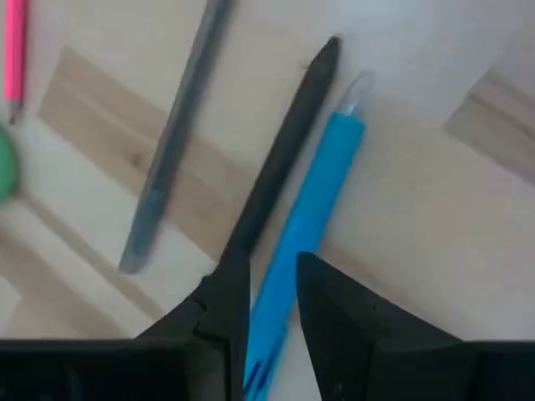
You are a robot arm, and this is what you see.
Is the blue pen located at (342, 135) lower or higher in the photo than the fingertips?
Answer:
higher
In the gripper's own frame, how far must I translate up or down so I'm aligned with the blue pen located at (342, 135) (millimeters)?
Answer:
34 millimeters up
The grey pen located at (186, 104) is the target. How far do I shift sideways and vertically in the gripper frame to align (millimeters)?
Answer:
32 millimeters to the left, 41 millimeters up
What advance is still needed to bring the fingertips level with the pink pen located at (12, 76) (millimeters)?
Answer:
87 millimeters
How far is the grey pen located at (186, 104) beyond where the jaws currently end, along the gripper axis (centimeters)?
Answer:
5.9 centimeters
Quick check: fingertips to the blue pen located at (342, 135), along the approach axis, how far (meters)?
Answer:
0.027 meters
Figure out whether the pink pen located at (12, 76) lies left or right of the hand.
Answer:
left
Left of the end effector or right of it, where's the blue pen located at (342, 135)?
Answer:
right
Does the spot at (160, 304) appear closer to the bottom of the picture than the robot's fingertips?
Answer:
yes
